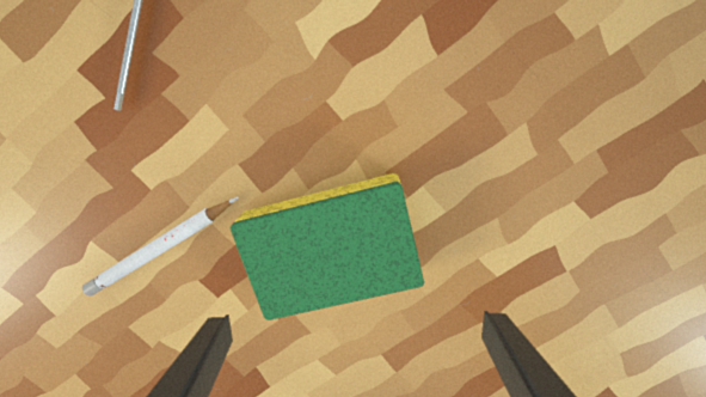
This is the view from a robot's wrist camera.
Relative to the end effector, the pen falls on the left.
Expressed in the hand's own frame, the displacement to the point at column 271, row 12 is 45 millimeters left, 107 millimeters up and 128 millimeters forward.
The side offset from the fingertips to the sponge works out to 14 millimeters left.
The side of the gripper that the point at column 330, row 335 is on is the left.
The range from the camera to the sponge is 227 millimeters.
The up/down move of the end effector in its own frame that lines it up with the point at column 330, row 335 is 95 millimeters down.
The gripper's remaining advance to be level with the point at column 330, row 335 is 122 millimeters.
